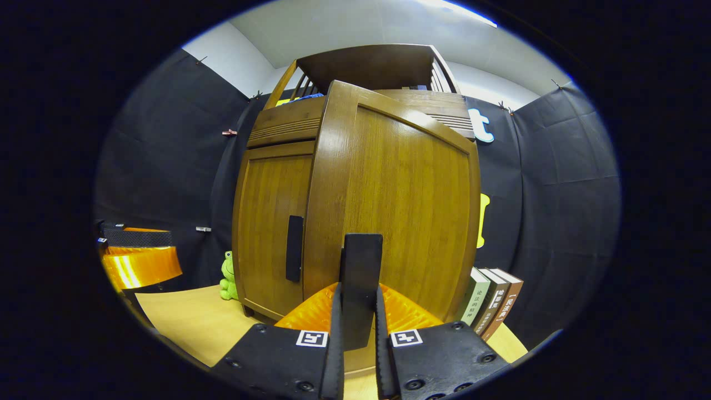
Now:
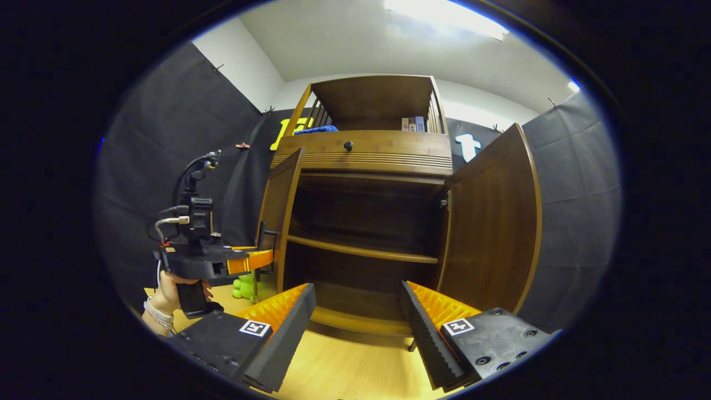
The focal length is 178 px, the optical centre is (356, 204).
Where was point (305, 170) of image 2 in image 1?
[287, 142]
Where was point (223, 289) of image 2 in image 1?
[208, 291]
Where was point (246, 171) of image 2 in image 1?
[234, 159]
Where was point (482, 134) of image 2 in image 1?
[488, 110]
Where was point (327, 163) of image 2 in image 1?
[311, 130]
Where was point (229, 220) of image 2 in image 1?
[218, 213]
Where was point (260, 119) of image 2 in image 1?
[248, 104]
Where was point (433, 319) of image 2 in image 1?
on the gripper
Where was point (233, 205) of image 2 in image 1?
[221, 196]
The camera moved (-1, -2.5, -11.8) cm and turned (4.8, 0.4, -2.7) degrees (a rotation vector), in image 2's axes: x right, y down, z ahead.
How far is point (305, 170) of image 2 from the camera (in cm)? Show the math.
In image 1: (287, 142)
Lens distortion: too large to triangulate
Depth by eye ~ 50.1 cm
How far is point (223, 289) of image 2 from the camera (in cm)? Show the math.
In image 1: (208, 291)
Lens distortion: too large to triangulate
Depth by eye ~ 52.0 cm
